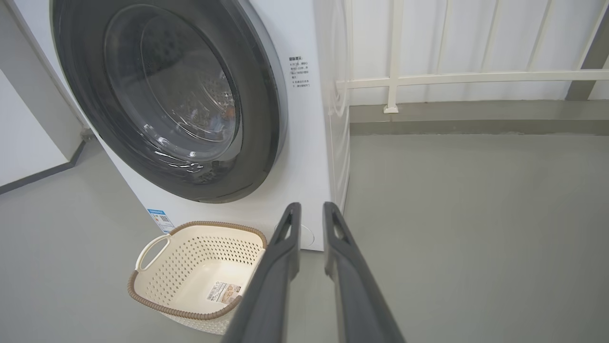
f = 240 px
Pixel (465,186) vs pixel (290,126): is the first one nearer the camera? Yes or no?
no
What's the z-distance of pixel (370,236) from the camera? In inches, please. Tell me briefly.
About 25.6 in.
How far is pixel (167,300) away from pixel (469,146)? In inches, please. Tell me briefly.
Roughly 47.0 in in a straight line.
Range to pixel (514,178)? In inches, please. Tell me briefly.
Somewhere near 29.9 in.
